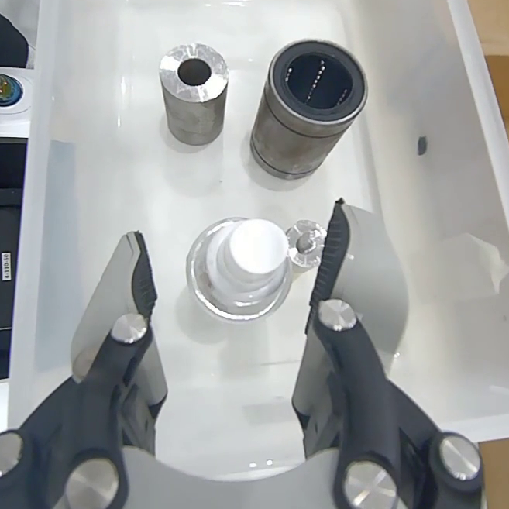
<question>To slide the bearing horizontally in the image until it touches the steel cylinder @ x=191, y=101, which way does the bearing move, left or right?</question>
<answer>left</answer>
<question>Were the bearing and the steel cylinder @ x=191, y=101 swapped, would the camera then see the bearing to the left or right of the steel cylinder @ x=191, y=101?</question>
<answer>left</answer>
